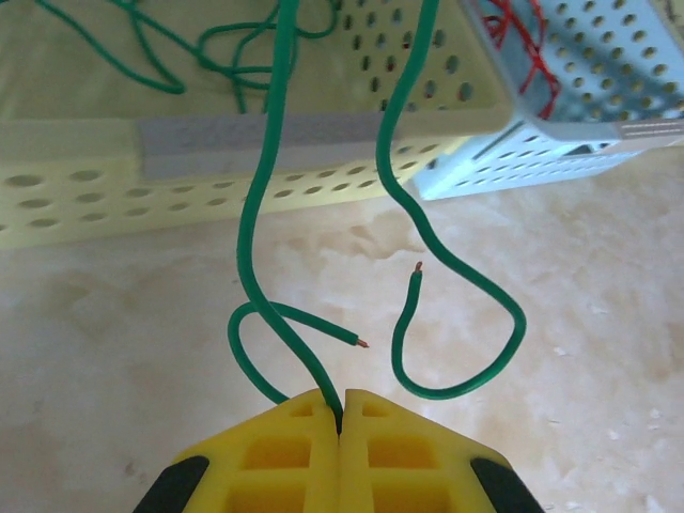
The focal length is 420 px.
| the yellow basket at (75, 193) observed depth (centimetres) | 12.7 |
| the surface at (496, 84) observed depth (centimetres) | 17.1 |
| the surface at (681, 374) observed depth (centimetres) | 29.0 |
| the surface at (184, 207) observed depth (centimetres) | 16.4 |
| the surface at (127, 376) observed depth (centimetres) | 15.4 |
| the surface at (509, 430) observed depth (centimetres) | 21.4 |
